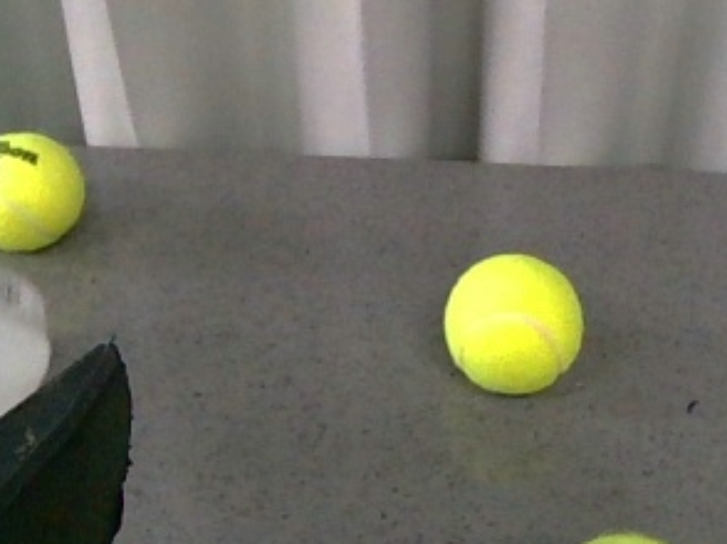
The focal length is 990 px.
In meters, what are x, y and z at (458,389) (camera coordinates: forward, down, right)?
(0.502, 0.058, 0.048)

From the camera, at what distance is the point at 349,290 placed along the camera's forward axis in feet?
1.874

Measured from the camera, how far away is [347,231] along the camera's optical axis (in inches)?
24.49

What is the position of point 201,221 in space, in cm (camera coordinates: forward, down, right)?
(63.3, -3.3, -10.1)

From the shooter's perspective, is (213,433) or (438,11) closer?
(213,433)

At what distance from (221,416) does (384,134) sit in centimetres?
26.6

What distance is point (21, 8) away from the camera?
2.260ft

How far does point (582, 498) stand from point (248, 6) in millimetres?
405

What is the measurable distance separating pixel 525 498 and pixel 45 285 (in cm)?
30.4

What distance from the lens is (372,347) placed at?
20.88 inches

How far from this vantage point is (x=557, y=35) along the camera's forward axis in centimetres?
61.4

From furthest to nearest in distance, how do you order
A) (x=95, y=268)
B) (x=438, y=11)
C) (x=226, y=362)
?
(x=438, y=11), (x=95, y=268), (x=226, y=362)

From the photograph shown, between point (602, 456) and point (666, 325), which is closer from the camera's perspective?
point (602, 456)

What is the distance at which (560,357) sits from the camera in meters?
0.472

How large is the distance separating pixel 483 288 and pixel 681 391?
0.387 feet

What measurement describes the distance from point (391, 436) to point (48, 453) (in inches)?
15.71

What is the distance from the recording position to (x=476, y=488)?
451 millimetres

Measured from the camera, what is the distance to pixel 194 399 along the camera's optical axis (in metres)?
0.505

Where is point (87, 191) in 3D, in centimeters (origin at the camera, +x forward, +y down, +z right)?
(66.7, -5.4, -18.2)

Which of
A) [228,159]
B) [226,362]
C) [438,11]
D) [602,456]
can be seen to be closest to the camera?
[602,456]

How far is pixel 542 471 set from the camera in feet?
1.504

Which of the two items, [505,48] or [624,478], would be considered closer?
[624,478]

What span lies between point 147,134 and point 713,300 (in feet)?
1.303
